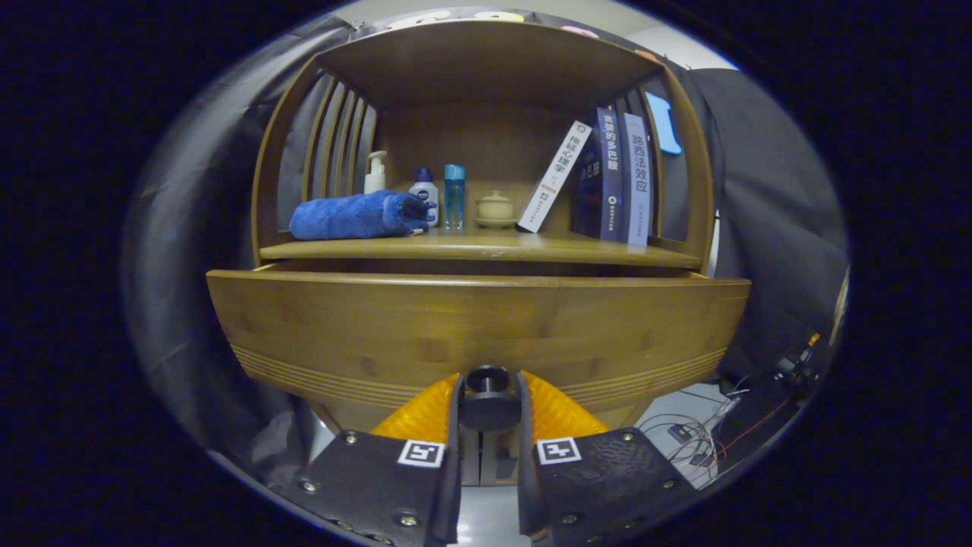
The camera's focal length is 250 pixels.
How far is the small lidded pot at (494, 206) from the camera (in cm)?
45.3
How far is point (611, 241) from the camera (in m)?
0.331
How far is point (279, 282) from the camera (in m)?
0.138
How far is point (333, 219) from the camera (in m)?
0.236
